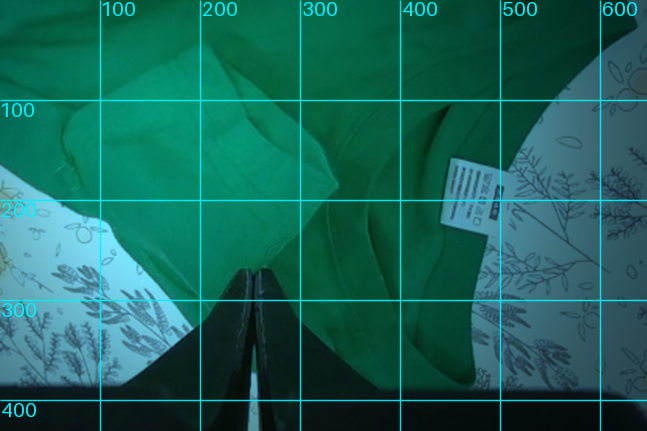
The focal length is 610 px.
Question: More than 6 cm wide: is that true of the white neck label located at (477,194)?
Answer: No

